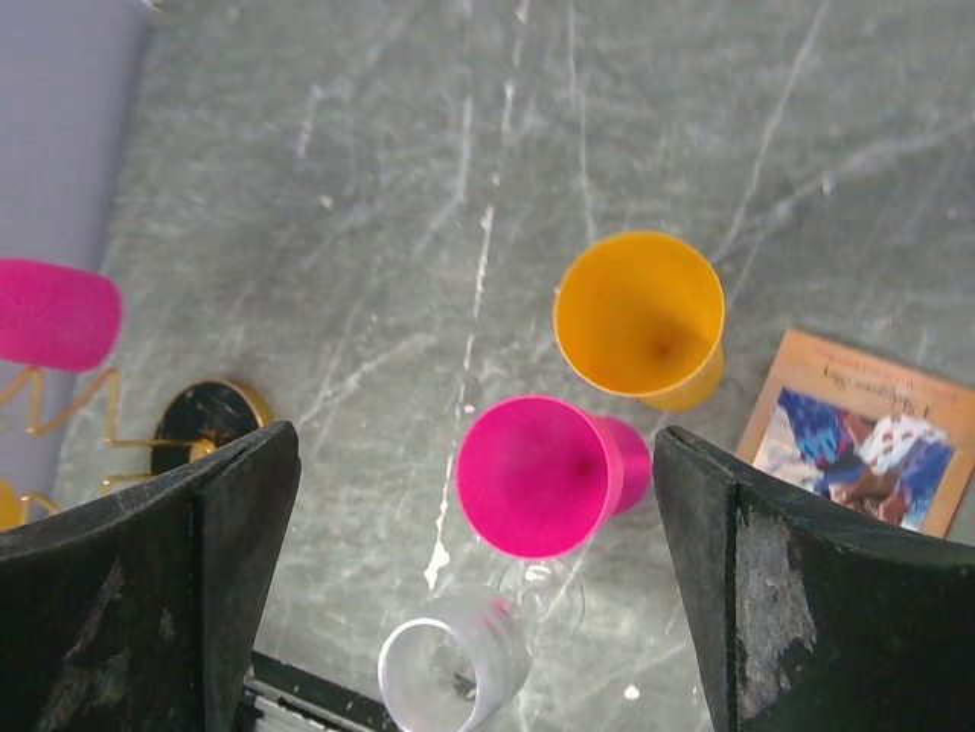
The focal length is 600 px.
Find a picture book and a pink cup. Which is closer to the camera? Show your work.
Picture book: pixel (872, 433), depth ≈ 38.5 cm
Pink cup: pixel (58, 311), depth ≈ 44.0 cm
Depths: 38.5 < 44.0
Answer: picture book
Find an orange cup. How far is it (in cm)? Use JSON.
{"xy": [642, 298], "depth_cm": 35.9}
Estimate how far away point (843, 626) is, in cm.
7.1
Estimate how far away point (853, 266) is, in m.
0.409
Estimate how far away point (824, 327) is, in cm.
41.1
